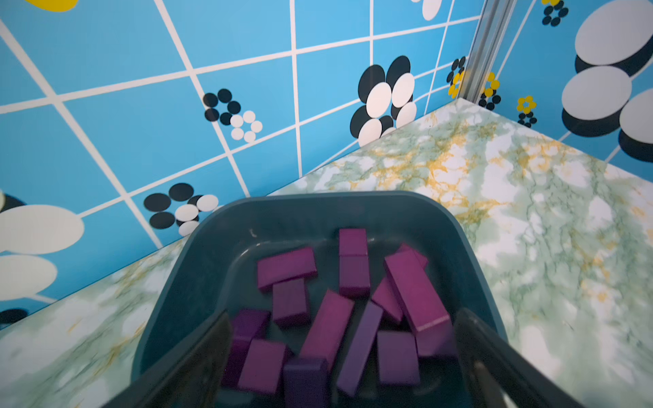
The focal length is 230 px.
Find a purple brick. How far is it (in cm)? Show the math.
Position in the image: (395, 343)
Endpoints: (377, 358), (417, 357)
Span in the image = √((417 - 377)² + (358 - 357)²) = 40 px
Actual span ≈ 2.9 cm
Distance = focal length × actual span / span in the image = 230 × 2.9 / 40 = 16.7 cm
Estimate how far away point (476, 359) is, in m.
0.080
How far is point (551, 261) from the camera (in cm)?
24.8
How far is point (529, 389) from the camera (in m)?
0.060
